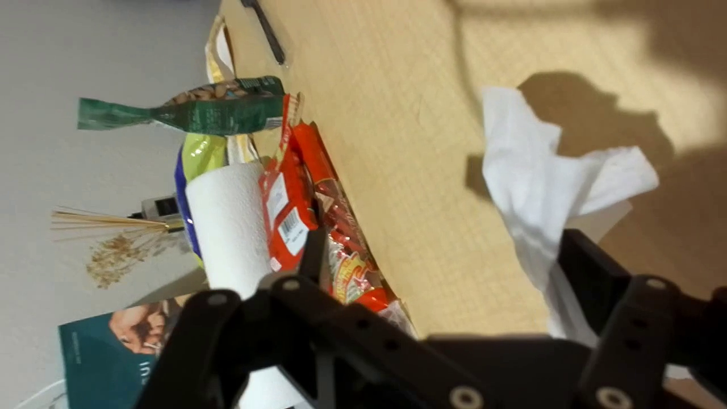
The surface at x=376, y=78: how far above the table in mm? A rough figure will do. about 0 mm
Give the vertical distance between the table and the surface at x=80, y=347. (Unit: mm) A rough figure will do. about 243 mm
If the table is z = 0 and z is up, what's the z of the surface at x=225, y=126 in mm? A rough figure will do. about 69 mm
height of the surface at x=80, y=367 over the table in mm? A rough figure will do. about 247 mm
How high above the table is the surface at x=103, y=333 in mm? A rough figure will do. about 216 mm
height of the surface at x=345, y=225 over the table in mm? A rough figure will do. about 16 mm
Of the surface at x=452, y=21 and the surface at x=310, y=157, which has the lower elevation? the surface at x=452, y=21
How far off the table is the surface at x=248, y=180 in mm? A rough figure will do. about 42 mm
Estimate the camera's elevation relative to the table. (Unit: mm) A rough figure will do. about 206 mm
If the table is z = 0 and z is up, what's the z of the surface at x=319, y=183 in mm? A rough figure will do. about 23 mm
